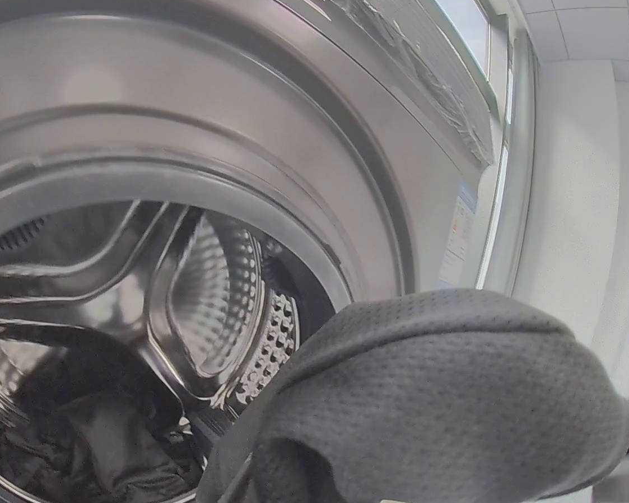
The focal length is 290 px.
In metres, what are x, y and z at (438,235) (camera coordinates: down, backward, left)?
(-0.016, -0.264, -0.115)

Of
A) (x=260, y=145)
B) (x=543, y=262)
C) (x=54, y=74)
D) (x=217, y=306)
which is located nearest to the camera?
(x=54, y=74)

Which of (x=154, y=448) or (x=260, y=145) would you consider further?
(x=154, y=448)

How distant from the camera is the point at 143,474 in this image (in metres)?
0.233

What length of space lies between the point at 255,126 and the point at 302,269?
0.288 feet

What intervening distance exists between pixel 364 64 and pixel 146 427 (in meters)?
0.446

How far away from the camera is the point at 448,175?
259mm

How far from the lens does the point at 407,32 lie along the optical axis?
188 mm

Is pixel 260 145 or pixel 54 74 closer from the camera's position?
pixel 54 74

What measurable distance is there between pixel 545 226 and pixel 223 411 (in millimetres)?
2359

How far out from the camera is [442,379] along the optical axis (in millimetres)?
62

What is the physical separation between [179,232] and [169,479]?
0.327 m

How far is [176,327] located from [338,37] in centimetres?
41.8

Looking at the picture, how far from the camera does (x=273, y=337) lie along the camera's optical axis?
470mm

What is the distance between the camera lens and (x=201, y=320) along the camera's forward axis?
44.5cm

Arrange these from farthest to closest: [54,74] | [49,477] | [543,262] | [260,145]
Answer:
[543,262], [49,477], [260,145], [54,74]

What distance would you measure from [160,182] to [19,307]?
0.356 meters

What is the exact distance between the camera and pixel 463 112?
250 mm

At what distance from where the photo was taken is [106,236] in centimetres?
32.8

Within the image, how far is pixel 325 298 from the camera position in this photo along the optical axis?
193 mm

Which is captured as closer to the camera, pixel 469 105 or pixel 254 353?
pixel 469 105

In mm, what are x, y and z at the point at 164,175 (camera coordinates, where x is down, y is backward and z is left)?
(-34, -113, 63)

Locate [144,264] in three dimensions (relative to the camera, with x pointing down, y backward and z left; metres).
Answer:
(0.014, -0.357, 0.231)
